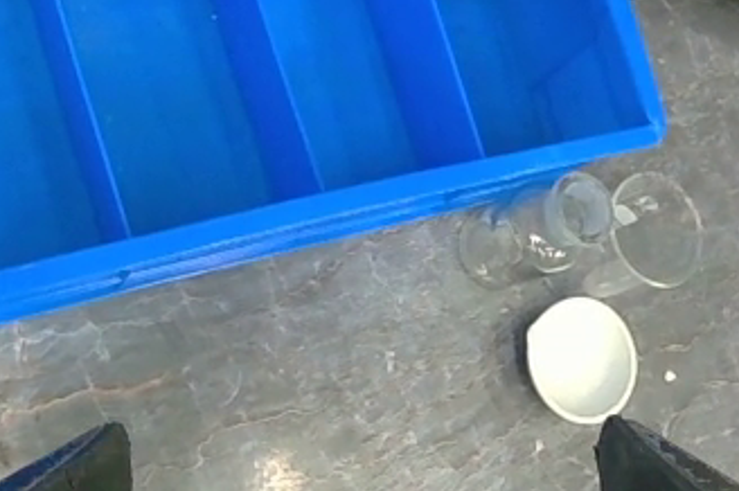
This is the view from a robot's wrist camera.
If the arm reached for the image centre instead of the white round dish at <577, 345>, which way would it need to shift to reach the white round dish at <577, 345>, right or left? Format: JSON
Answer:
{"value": "right"}
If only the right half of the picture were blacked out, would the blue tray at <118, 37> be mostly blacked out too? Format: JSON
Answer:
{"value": "no"}
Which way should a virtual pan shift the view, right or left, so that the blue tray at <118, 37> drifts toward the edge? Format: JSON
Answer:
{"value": "right"}
